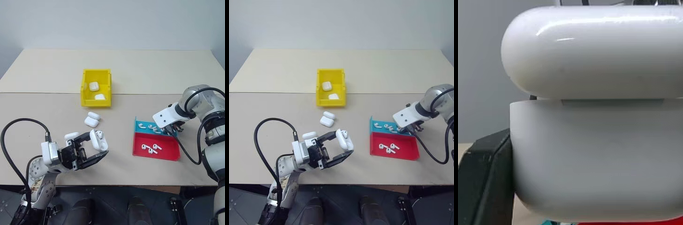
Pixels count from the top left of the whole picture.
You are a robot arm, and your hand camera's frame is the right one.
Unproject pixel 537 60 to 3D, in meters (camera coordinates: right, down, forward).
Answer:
(-0.007, -0.011, 0.076)

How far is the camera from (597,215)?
87mm

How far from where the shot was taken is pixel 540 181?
8.6cm

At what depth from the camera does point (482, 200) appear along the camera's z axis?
6.7 cm

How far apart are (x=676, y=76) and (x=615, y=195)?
31 millimetres

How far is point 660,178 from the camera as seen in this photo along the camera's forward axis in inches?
3.32

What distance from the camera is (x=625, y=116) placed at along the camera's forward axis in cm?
8.6

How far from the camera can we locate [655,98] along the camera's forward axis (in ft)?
0.281

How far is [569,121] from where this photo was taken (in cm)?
8.7

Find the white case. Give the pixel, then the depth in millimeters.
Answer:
(611,114), 87 millimeters

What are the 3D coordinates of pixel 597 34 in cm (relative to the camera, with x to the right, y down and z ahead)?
(0.6, -1.6, 7.5)

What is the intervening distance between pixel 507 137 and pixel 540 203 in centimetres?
1.9

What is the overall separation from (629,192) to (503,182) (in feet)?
0.096

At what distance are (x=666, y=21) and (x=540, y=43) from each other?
0.026 metres

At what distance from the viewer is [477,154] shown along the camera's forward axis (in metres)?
0.081
